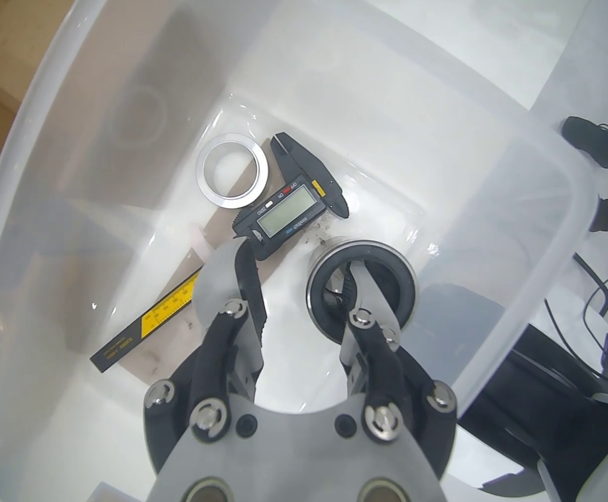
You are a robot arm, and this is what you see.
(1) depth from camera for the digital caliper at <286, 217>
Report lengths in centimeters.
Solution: The digital caliper at <286, 217> sits about 15.2 centimeters away.
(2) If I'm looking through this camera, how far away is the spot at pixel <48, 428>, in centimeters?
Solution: Roughly 18.3 centimeters from the viewpoint.
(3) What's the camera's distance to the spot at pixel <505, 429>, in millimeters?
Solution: 542 millimeters from the camera.
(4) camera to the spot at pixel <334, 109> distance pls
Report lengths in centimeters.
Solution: It's roughly 16.4 centimeters from the lens.
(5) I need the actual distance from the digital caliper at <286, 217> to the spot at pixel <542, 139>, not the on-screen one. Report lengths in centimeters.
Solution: 19.5 centimeters or so.
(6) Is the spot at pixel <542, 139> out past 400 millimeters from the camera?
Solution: No
